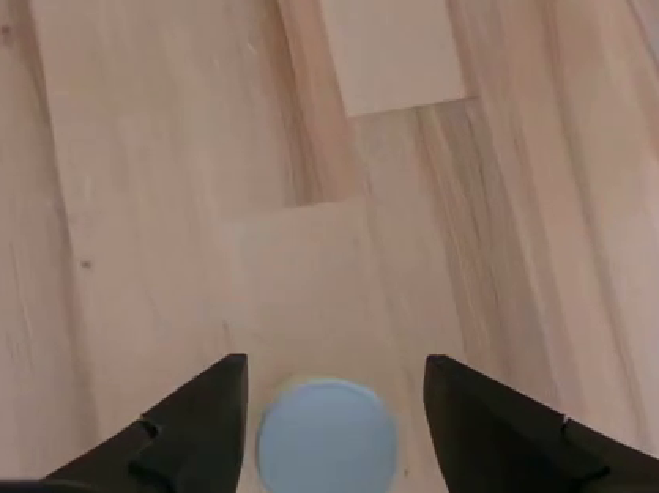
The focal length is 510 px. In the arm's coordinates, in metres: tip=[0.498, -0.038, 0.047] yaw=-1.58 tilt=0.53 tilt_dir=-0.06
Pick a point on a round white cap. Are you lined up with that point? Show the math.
Round white cap: pixel (328, 449)
Going straight down, the gripper lands at: (343, 373)
Gap right in the picture: about -0.004 m
Gap up in the picture: about -0.014 m
Picture right, in the arm's axes = (cos(yaw), sin(yaw)) = (cos(-1.58), sin(-1.58)) = (-0.009, -1.000)
Picture up, in the arm's axes = (-sin(yaw), cos(yaw)) = (1.000, -0.009)
Move = gap right * picture right + gap up * picture up = -0.004 * (-0.009, -1.000) + (-0.014) * (1.000, -0.009) = (-0.014, 0.004) m
Target = tip + move = (0.498, -0.038) + (-0.014, 0.004) = (0.484, -0.034) m
Length of the move = sqrt((-0.014)^2 + 0.004^2) = 0.015 m
Lined up (within 0.02 m)? 0.015 < 0.02, so yes
